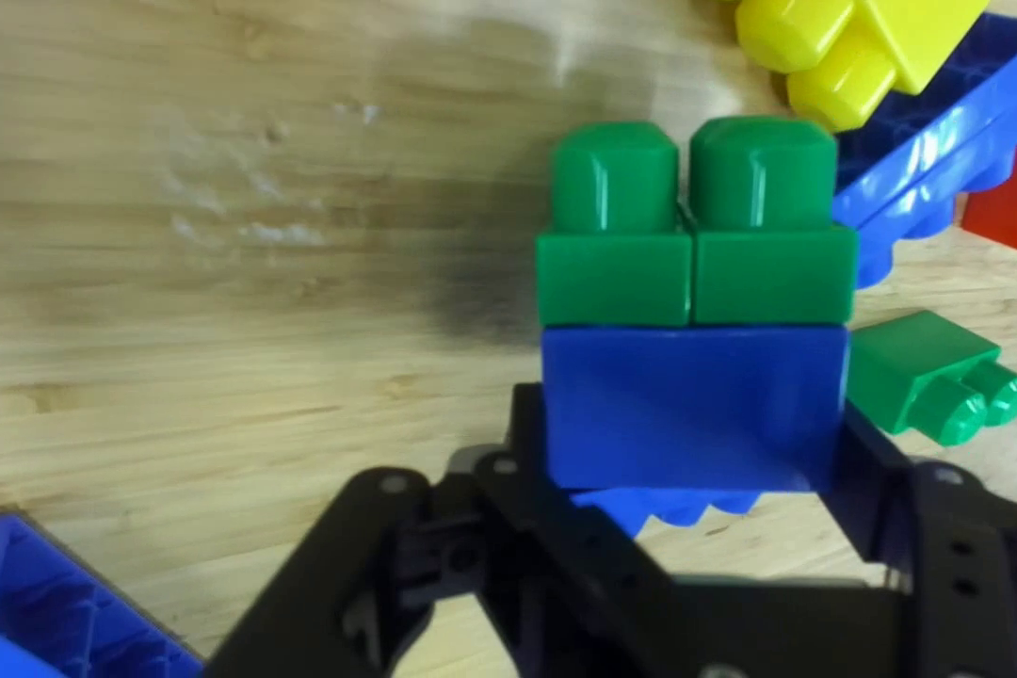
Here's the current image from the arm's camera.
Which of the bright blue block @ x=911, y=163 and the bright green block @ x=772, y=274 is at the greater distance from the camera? The bright blue block
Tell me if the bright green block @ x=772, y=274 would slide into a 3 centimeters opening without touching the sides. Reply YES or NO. YES
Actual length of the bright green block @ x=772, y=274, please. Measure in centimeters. Around 3.2 centimeters
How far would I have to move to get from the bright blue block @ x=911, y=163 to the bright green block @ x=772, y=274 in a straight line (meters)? Around 0.093 meters
